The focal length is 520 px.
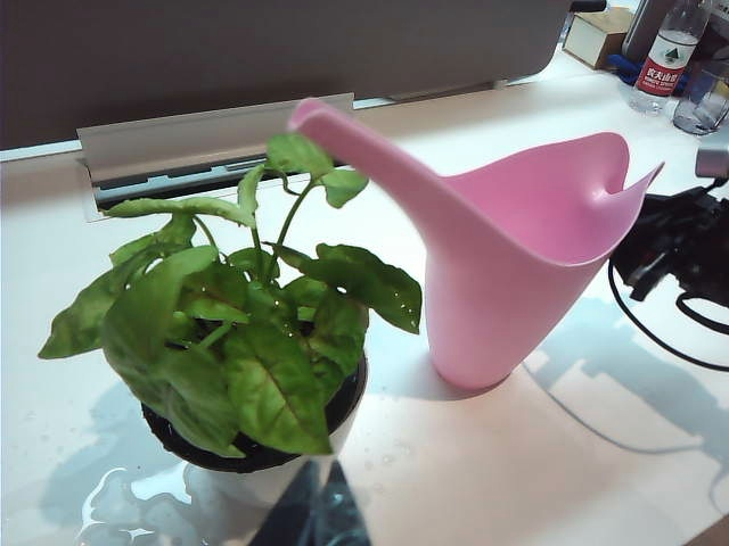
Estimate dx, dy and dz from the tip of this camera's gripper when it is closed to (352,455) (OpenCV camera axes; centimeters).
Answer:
(-0.9, 11.3, 33.6)

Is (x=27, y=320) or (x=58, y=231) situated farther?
(x=58, y=231)

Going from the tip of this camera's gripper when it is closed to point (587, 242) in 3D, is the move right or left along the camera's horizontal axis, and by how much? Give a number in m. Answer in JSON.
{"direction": "right", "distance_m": 0.176}

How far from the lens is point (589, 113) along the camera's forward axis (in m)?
0.94

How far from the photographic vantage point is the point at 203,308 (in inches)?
9.04

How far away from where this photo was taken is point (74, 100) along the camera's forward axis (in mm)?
646

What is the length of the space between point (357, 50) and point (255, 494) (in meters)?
0.65

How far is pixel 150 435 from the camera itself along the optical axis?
42.8 centimetres

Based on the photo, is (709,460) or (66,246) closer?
(709,460)

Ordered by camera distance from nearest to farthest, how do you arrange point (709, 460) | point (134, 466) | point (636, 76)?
1. point (134, 466)
2. point (709, 460)
3. point (636, 76)

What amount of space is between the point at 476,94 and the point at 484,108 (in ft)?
0.17

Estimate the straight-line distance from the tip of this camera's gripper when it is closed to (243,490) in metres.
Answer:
0.28

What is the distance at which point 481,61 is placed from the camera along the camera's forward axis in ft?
2.97

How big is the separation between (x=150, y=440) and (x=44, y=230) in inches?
12.28

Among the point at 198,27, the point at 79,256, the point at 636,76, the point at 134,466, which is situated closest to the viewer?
the point at 134,466

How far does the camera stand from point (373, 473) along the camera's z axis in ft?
1.39

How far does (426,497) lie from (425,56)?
26.98 inches

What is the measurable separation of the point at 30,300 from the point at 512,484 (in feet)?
1.59

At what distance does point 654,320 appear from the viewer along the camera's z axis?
0.58 metres

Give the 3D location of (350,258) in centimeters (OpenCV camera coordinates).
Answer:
(-1.2, -0.8, 26.9)

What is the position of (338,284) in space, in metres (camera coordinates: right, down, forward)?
(-0.018, 0.006, 0.270)

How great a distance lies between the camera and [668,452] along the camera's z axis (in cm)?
46.1

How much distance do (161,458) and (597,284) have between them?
494 millimetres

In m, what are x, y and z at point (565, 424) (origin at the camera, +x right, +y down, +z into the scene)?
(0.174, 0.137, 0.471)

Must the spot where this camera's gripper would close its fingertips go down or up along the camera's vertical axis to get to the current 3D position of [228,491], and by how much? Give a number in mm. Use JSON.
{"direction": "down", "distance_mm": 121}

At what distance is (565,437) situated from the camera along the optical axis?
0.46m
